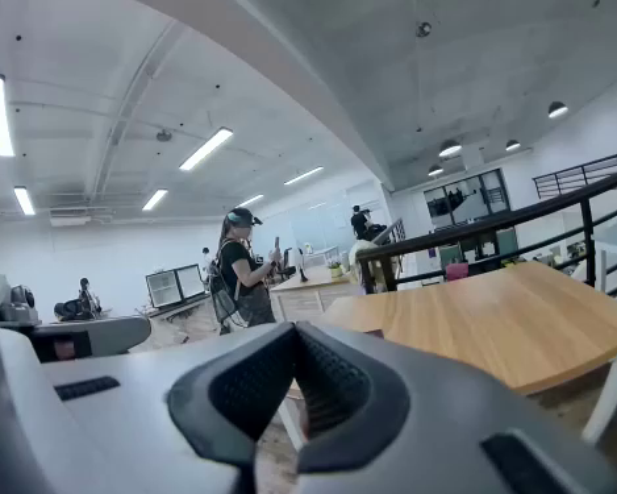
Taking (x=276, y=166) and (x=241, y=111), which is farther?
(x=276, y=166)

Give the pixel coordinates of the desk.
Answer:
[500, 331]

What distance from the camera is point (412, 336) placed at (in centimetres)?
64.3

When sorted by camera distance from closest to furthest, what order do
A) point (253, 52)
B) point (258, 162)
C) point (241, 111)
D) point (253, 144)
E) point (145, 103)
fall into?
point (253, 52), point (145, 103), point (241, 111), point (253, 144), point (258, 162)

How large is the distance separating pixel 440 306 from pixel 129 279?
20.009 feet

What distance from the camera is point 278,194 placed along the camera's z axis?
21.273ft

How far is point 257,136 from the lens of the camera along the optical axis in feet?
12.65

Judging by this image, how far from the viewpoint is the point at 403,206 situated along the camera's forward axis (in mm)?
6308

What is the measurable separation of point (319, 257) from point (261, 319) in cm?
377.9

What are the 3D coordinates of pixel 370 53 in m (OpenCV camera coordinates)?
(0.944, -2.730, 2.019)

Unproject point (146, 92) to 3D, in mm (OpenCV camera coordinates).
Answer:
(-2074, -1936, 1619)

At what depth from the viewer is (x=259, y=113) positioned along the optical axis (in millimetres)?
3161

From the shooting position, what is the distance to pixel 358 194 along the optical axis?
5.51 meters

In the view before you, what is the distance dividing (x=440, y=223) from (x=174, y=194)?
8.52 meters

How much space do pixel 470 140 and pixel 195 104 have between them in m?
7.02

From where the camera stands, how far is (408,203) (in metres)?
6.24

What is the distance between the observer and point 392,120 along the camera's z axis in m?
3.81

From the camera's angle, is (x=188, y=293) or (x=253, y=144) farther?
(x=253, y=144)
